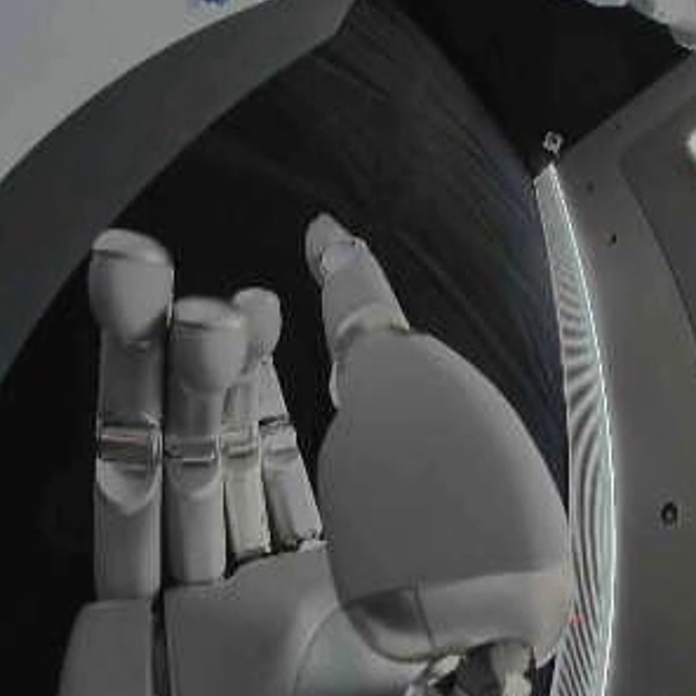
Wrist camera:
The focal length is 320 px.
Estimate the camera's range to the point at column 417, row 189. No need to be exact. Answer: 1.26 metres.
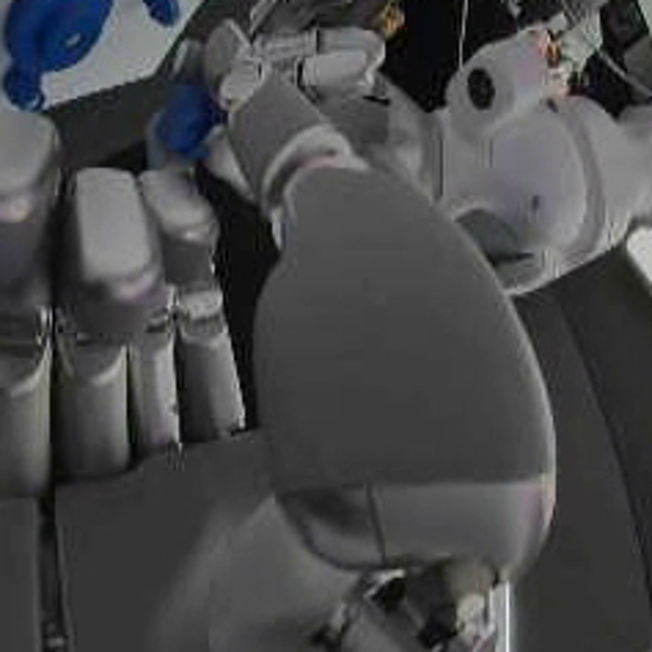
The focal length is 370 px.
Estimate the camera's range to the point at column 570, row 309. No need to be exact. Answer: 1.96 metres.
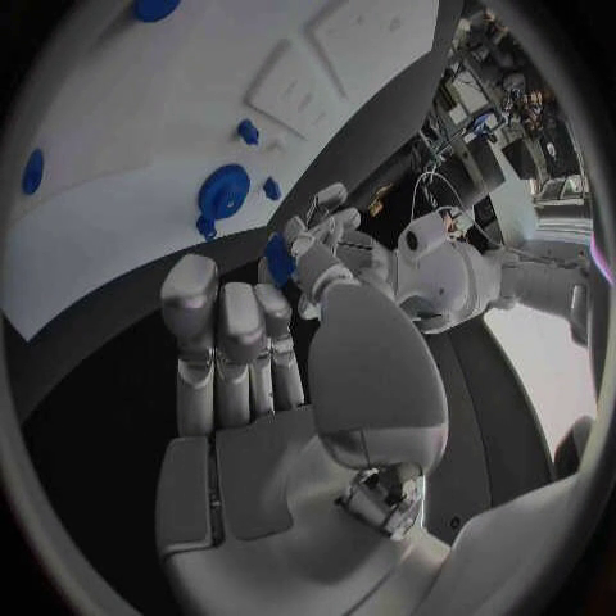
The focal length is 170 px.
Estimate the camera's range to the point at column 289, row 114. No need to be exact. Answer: 0.13 metres.
